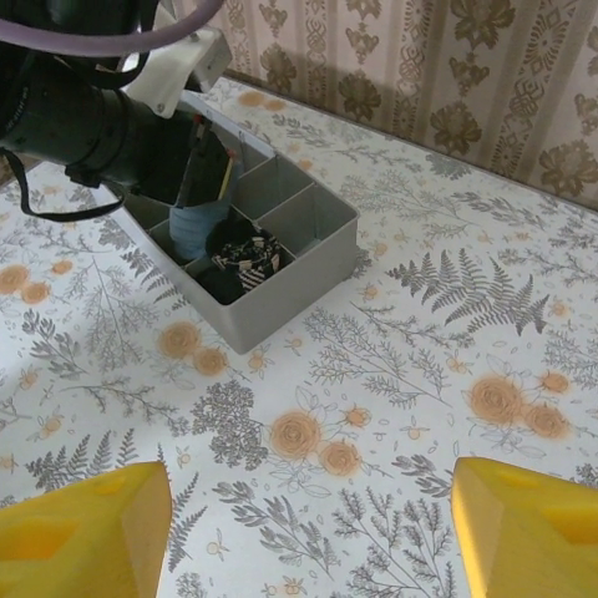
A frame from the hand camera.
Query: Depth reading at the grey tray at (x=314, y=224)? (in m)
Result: Roughly 0.486 m.
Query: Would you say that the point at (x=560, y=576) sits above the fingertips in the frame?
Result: No.
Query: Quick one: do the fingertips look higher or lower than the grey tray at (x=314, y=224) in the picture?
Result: Lower.
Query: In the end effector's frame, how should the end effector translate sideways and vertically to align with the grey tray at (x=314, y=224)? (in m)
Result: Right by 0.011 m; down by 0.067 m.
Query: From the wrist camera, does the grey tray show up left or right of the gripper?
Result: Right.
